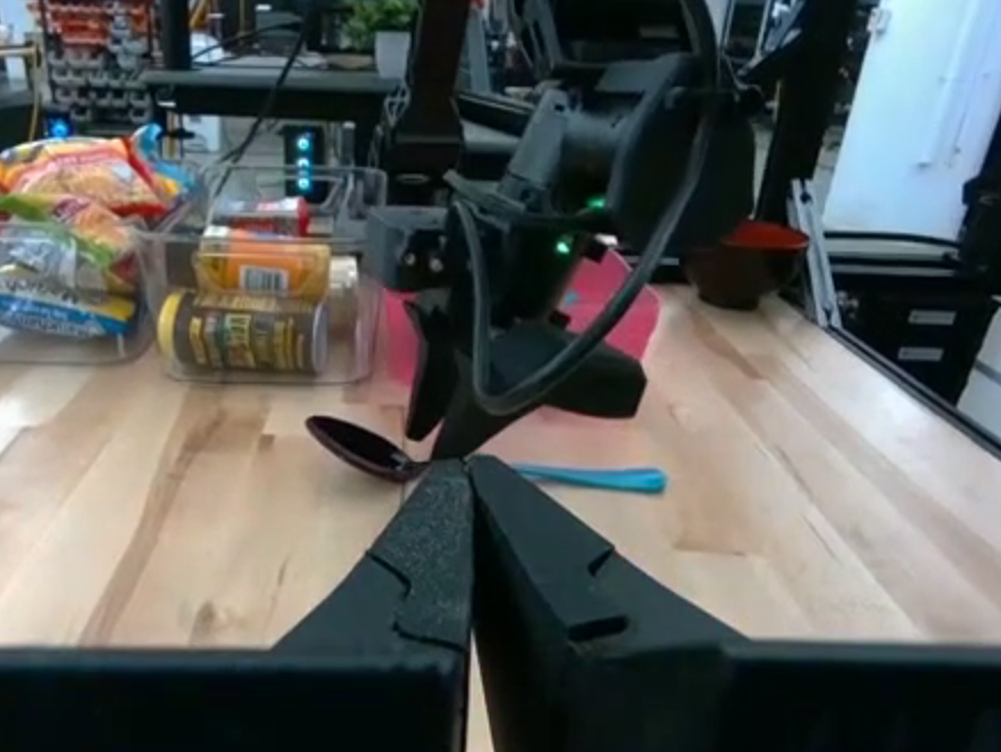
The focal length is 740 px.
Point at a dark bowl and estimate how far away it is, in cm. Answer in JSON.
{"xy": [739, 270], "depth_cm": 65.1}
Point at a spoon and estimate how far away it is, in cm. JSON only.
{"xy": [348, 440], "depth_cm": 41.0}
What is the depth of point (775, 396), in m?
0.516
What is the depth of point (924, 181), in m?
3.111
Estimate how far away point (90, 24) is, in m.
4.362
